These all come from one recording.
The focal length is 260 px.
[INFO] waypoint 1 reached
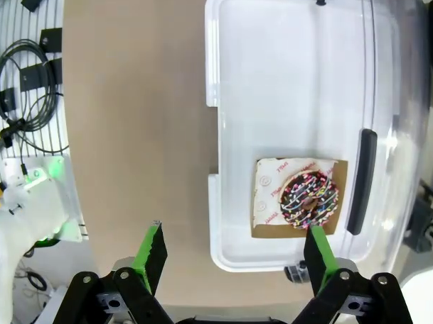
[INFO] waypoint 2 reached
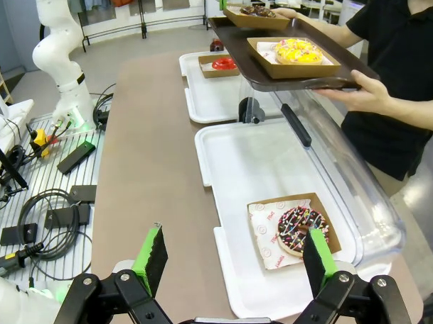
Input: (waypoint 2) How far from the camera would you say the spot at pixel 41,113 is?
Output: 239.3 centimetres
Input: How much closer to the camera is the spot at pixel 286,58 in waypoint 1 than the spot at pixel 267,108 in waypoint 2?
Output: 36.4 centimetres
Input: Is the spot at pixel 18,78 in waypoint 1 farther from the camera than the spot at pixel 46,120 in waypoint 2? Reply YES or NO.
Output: NO
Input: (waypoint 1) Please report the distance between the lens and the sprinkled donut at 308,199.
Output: 36.0 centimetres
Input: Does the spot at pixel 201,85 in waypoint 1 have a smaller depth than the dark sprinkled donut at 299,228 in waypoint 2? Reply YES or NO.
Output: YES
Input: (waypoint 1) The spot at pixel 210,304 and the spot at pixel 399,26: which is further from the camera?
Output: the spot at pixel 210,304
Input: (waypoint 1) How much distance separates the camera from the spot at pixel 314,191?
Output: 35.7 centimetres
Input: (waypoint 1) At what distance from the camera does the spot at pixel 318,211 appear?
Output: 36.6 centimetres
